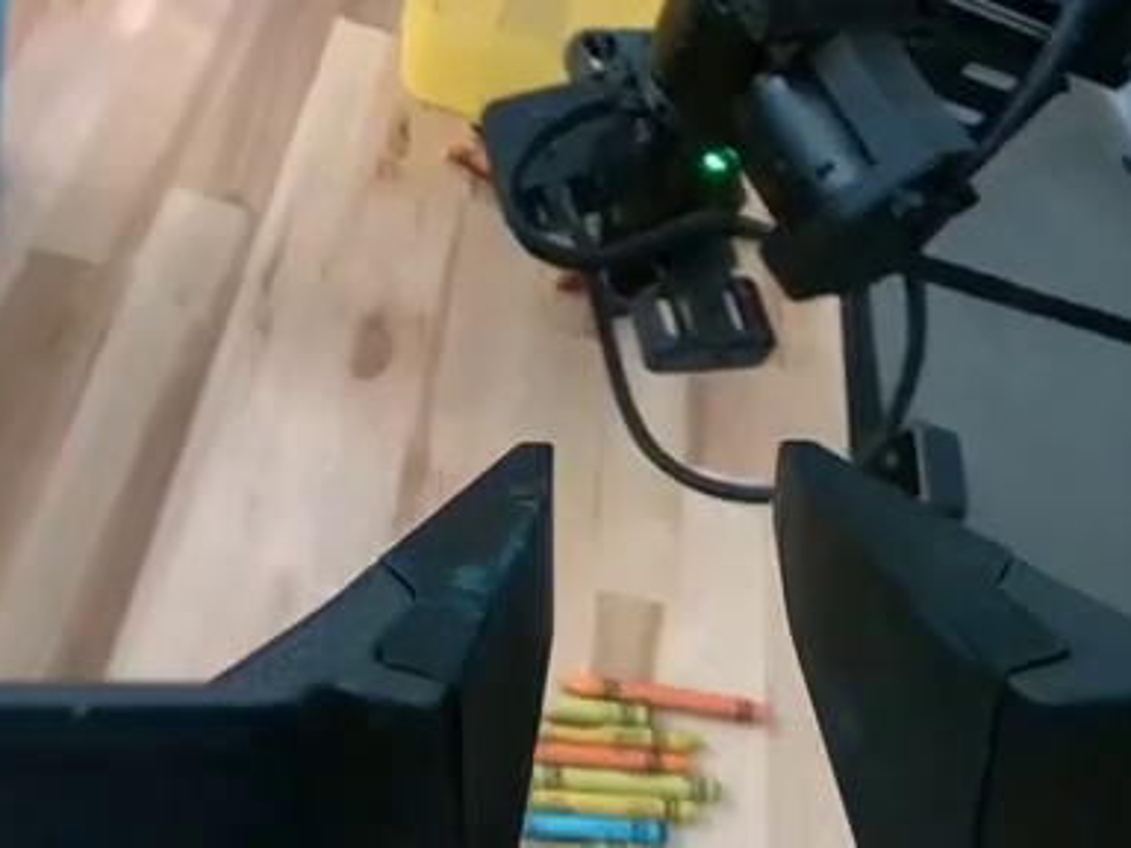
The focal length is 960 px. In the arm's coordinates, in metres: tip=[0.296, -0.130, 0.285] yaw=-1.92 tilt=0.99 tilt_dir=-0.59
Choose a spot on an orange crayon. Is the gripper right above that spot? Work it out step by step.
Orange crayon: pixel (602, 687)
Where the gripper would land: (334, 820)
Offset right in the picture: about 0.101 m
Offset up in the picture: about 0.054 m
Picture right, in the arm's axes = (cos(yaw), sin(yaw)) = (cos(-1.92), sin(-1.92)) = (-0.342, -0.940)
Picture up, in the arm's axes = (-sin(yaw), cos(yaw)) = (0.940, -0.342)
Move = offset right * picture right + offset up * picture up = 0.101 * (-0.342, -0.940) + 0.054 * (0.940, -0.342) = (0.016, -0.113) m
New position = tip + move = (0.296, -0.130) + (0.016, -0.113) = (0.312, -0.243) m
Distance to move = sqrt(0.016^2 + (-0.113)^2) = 0.114 m
Lined up (within 0.02 m)? 0.114 >= 0.02, so no
